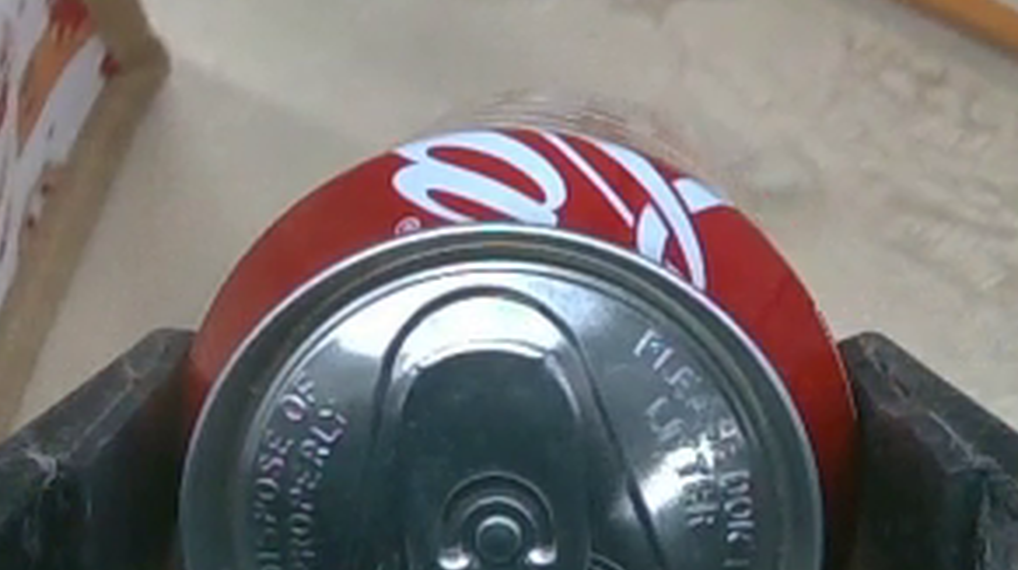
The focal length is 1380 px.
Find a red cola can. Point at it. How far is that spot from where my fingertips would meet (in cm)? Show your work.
Where the fingertips would meet: pixel (523, 364), depth ≈ 15.0 cm
Red cola can: pixel (522, 459), depth ≈ 11.6 cm
Forward = object depth − fingertip depth = 11.6 − 15.0 = -3.4 cm
Right of the fingertips ≈ 0.0 cm
Down from the fingertips ≈ 0.5 cm
Straight-line distance = √(forward² + right² + down²) = √((-3.4)² + 0.0² + 0.5²) = 3.4 cm
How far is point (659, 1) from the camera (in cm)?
40.2
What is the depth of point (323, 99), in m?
0.377
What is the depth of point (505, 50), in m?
0.390
